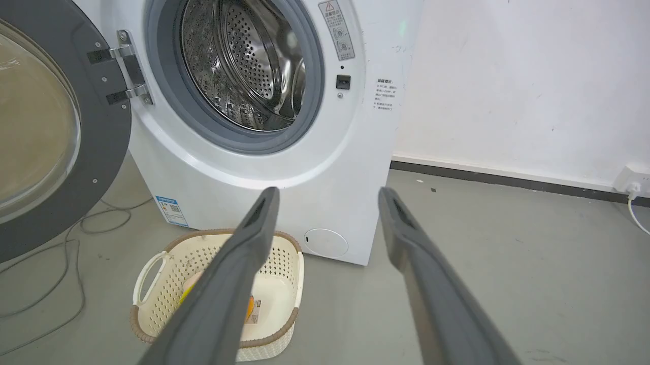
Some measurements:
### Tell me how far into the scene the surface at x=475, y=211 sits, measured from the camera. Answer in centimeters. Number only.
84.6

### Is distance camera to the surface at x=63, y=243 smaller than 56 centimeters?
no

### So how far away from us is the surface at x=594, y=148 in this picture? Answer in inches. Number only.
31.3

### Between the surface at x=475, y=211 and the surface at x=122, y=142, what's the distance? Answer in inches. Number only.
39.6

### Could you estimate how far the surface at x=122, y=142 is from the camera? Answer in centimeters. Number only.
48.1

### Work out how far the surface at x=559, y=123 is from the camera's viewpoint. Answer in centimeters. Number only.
78.0

